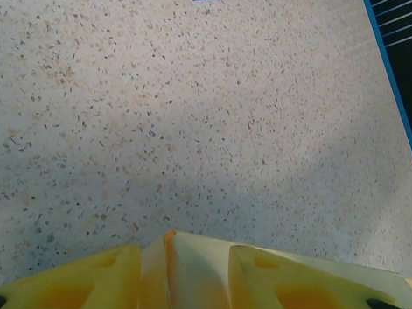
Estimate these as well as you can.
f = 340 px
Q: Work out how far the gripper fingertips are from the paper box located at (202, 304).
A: 1.2cm
